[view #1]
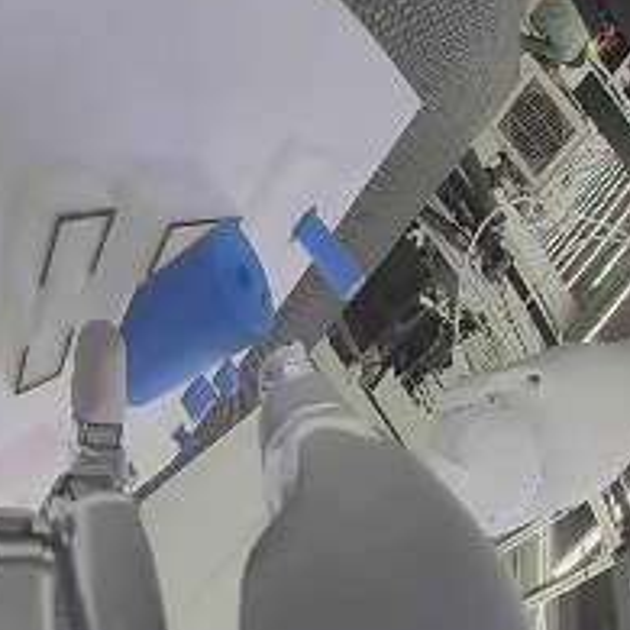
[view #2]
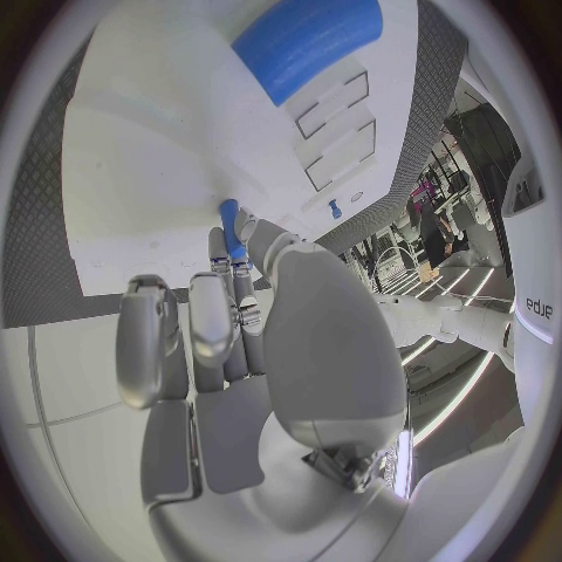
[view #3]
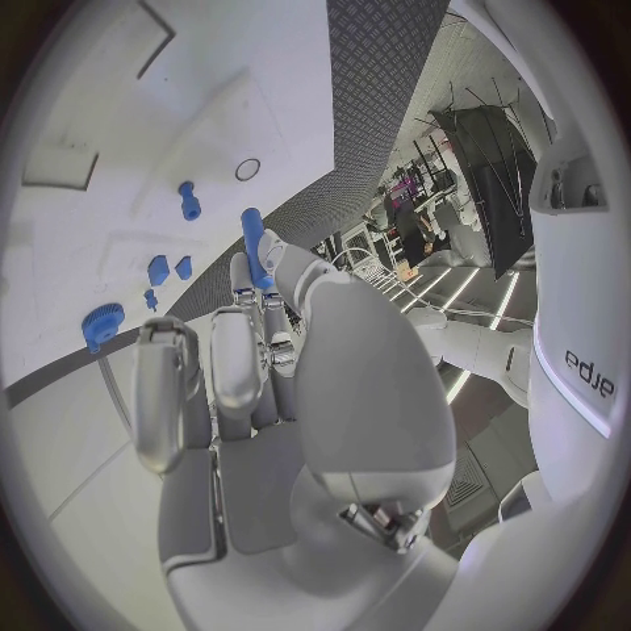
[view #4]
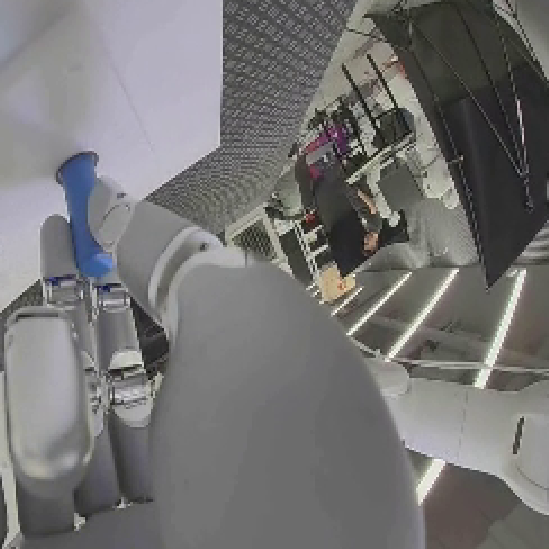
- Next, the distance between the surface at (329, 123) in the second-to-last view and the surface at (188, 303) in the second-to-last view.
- They're about 0.374 m apart.
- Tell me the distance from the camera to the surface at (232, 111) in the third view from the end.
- I'd say 0.071 m.
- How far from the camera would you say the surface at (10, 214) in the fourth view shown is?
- Its depth is about 0.107 m.
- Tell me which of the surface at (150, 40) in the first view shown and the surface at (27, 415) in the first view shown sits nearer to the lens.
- The surface at (150, 40) in the first view shown, it seems.
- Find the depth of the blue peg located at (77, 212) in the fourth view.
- Roughly 0.107 m from the viewpoint.
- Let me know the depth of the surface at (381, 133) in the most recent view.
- The surface at (381, 133) in the most recent view sits about 2.669 m away.
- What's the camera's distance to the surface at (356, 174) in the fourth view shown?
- Roughly 2.826 m.
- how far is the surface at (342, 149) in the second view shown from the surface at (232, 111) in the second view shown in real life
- Roughly 0.091 m.
